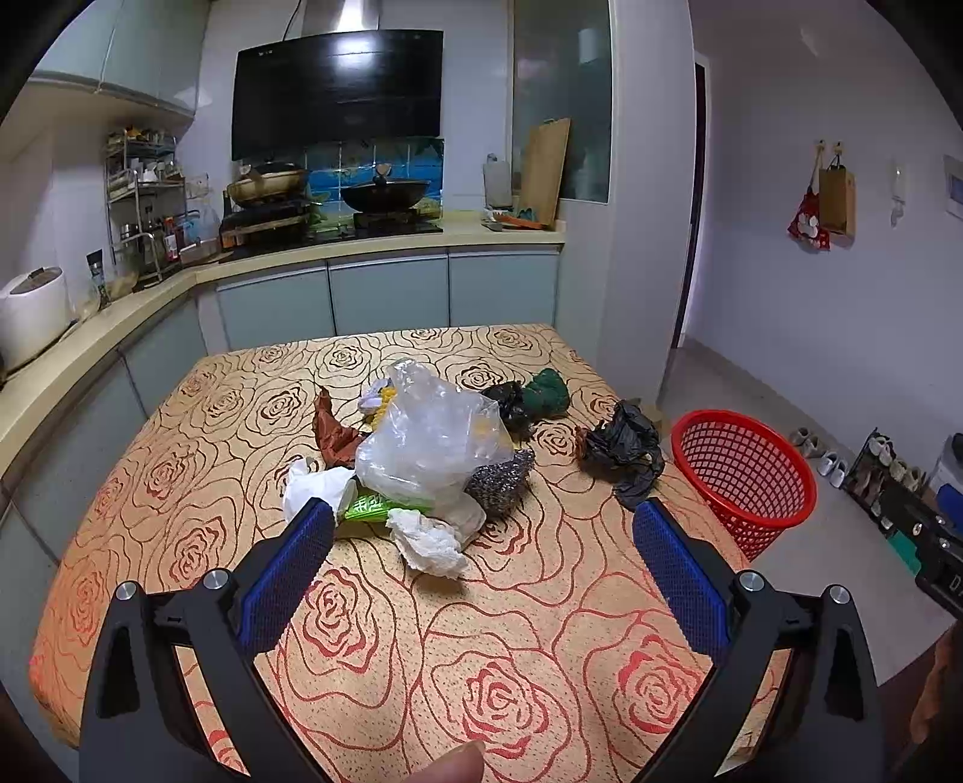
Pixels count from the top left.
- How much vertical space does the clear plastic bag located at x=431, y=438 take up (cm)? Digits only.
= 13.3
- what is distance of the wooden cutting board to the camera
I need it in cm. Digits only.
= 108.1
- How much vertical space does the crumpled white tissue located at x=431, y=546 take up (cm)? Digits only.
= 5.6
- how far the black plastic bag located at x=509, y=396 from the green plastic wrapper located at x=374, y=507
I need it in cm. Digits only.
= 17.0
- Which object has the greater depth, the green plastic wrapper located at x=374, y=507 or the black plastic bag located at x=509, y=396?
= black plastic bag
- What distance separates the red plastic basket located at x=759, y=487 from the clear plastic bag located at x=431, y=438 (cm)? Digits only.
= 47.4
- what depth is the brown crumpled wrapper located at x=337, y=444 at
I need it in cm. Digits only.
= 28.8
